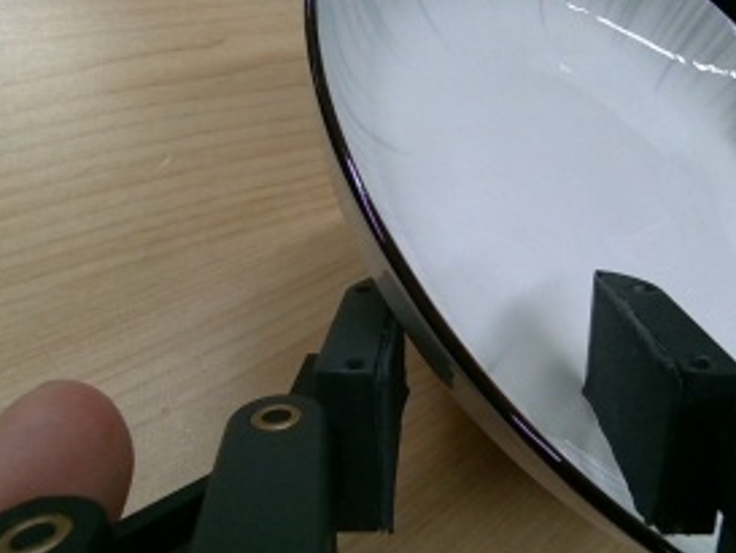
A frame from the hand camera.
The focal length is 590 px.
Checking the point at 17,478 against the point at 548,416, the farther from the camera turns out to be the point at 548,416.
By my estimate, the point at 249,36 is 229 millimetres from the camera.
For the point at 95,198 versus the point at 381,90, closer to the camera is the point at 381,90.
The 3D distance between the point at 381,90 and the point at 17,478 comes to 91 millimetres.
The point at 672,28 lies at roughly 181 millimetres from the camera.
The range from the camera to the point at 222,292 is 161 millimetres.
The 3D distance between the point at 95,198 and the point at 249,36 comes to 96 millimetres.
